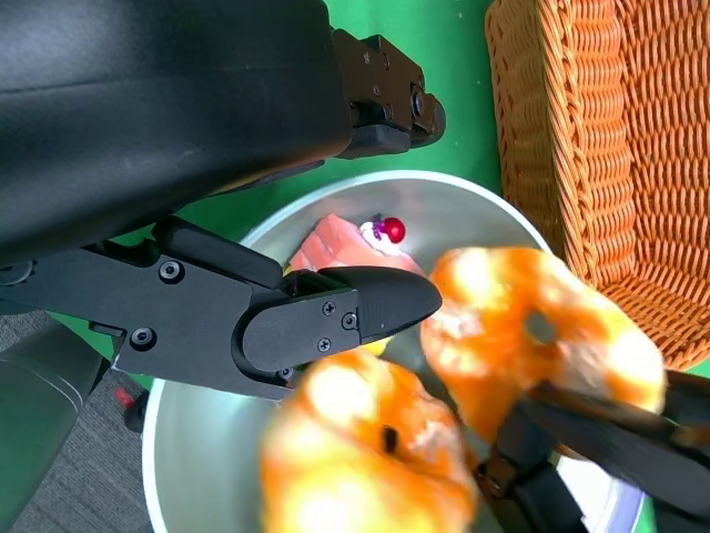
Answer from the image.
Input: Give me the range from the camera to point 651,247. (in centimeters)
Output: The depth is 36.8 centimeters.
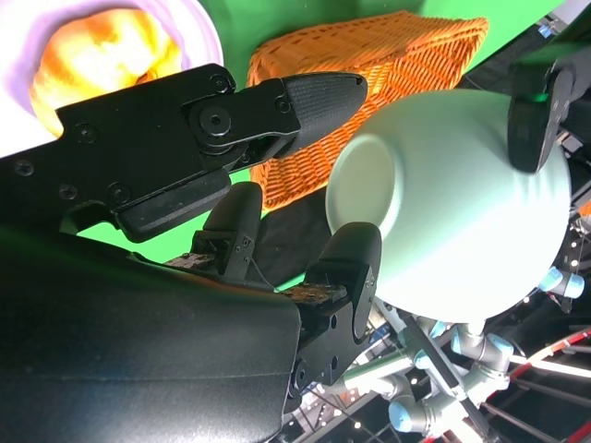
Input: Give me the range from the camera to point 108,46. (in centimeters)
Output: The depth is 22.3 centimeters.
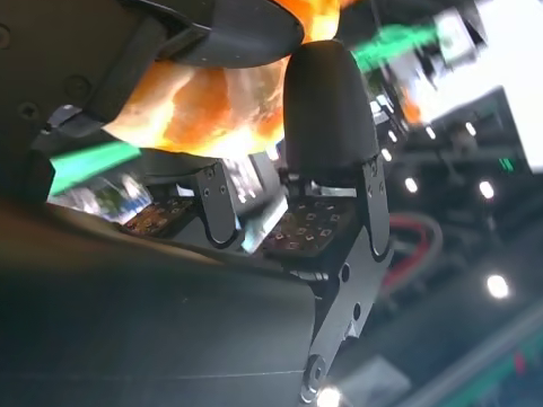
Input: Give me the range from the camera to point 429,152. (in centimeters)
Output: The depth is 594.4 centimeters.
